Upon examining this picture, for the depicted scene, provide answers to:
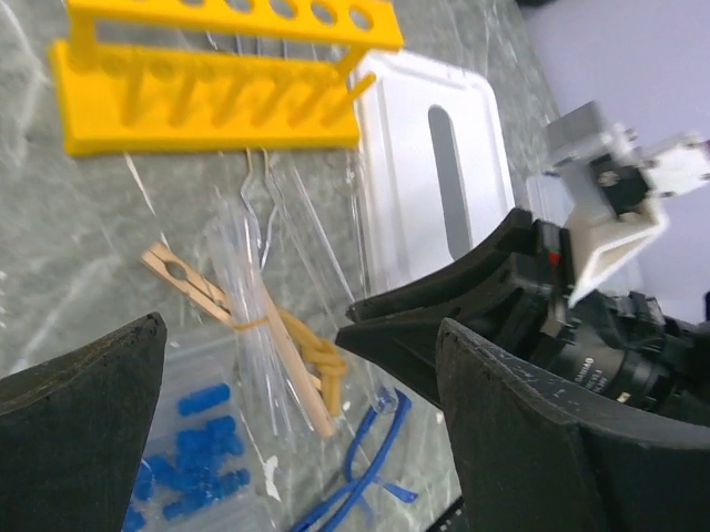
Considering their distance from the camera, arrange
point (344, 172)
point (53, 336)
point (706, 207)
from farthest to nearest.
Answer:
1. point (706, 207)
2. point (344, 172)
3. point (53, 336)

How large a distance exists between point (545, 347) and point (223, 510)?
8.55 inches

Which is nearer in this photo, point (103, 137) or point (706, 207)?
point (103, 137)

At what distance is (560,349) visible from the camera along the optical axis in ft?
0.70

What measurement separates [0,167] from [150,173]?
9.1cm

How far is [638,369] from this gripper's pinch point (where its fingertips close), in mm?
166

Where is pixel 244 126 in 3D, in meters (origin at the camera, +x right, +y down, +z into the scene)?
(-0.084, -0.106, 0.360)

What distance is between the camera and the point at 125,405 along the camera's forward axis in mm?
114

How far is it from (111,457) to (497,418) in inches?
3.39

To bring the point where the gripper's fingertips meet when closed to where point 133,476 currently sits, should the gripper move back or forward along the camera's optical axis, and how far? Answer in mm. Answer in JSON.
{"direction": "back", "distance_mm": 27}

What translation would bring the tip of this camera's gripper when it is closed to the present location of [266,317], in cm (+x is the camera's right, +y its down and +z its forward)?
(-4.5, 1.8, 18.6)

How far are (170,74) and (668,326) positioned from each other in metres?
0.34

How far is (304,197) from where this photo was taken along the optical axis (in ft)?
1.34

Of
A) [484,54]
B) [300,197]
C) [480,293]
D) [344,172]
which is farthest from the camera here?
[484,54]

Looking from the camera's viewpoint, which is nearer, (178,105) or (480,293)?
(480,293)

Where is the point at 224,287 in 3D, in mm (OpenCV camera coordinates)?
(-89, 15, 321)

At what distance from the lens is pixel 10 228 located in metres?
0.28

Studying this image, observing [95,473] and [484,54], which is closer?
[95,473]

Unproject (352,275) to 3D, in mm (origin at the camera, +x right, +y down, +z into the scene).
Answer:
(-3, 8, 424)

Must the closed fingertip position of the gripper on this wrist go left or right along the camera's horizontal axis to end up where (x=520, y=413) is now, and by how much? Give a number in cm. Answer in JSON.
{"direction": "right", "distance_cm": 4.7}

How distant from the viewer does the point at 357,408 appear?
0.40 m

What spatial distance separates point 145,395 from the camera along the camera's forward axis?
0.13 metres

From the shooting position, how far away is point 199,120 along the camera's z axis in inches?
13.36

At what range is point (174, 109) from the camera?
31.4cm

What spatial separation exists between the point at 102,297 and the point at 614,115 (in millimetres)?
709

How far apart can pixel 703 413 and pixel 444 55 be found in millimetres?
468

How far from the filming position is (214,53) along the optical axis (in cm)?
38.4
